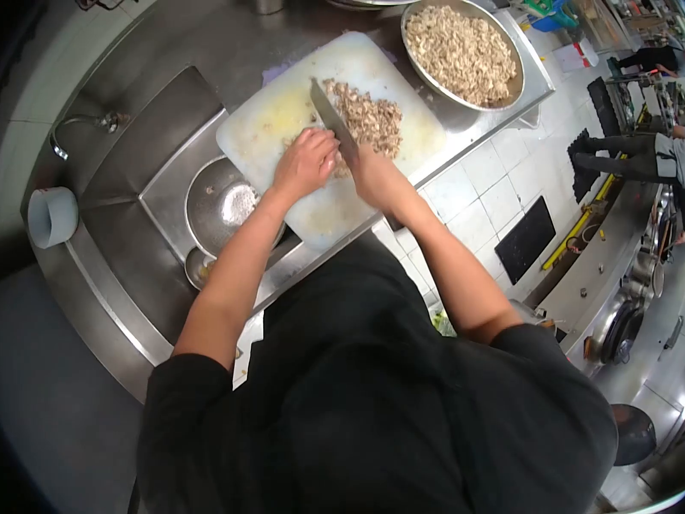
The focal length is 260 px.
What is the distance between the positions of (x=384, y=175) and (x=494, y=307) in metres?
0.25

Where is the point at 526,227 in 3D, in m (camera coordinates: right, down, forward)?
(1.321, -0.208, 1.553)

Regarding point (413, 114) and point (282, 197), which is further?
point (413, 114)

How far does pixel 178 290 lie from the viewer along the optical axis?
775 millimetres

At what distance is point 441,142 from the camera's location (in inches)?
19.97

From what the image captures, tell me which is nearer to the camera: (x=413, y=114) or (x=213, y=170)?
(x=413, y=114)

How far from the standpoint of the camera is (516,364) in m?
0.19

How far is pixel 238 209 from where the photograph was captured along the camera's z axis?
845 mm

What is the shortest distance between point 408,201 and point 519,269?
1.76 metres

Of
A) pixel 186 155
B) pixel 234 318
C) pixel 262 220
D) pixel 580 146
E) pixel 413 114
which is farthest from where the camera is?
pixel 580 146

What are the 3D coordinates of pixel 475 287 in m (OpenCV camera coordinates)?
(0.186, 0.045, 0.335)

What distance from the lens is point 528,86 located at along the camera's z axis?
503 millimetres

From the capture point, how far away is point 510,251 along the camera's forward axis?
1573 mm

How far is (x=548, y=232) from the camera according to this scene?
1.62 meters

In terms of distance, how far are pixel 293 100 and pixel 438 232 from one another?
37.8 centimetres

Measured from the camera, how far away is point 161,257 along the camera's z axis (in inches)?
31.15

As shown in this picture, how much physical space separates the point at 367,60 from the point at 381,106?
0.12 meters

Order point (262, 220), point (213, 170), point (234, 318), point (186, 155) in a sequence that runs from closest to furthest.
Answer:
point (234, 318) → point (262, 220) → point (213, 170) → point (186, 155)

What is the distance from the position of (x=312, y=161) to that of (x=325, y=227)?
0.481ft

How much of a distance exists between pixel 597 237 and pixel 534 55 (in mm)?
1575

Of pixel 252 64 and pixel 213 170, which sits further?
pixel 213 170

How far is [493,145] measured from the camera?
136.4 centimetres

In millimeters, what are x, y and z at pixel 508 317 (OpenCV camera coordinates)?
(237, 90, 319)
